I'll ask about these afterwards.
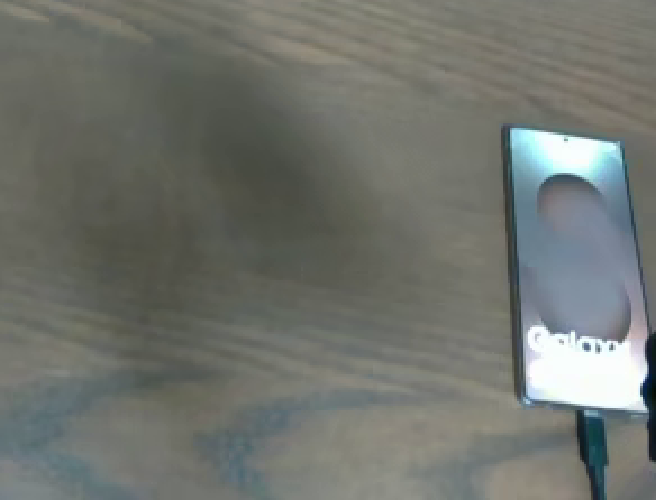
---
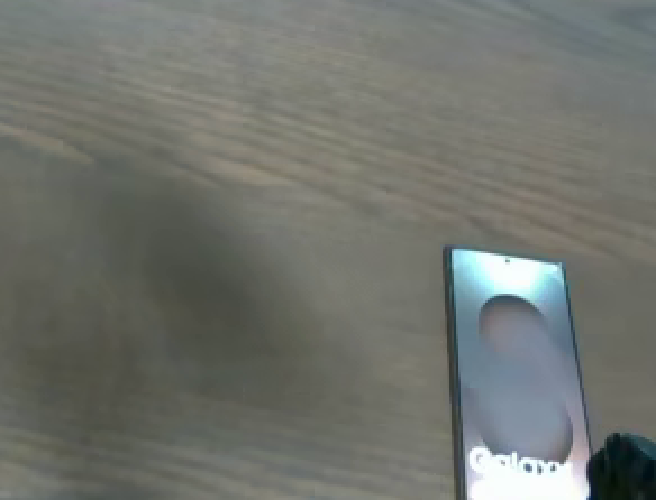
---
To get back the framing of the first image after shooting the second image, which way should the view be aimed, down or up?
Down.

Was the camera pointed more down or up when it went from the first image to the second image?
Up.

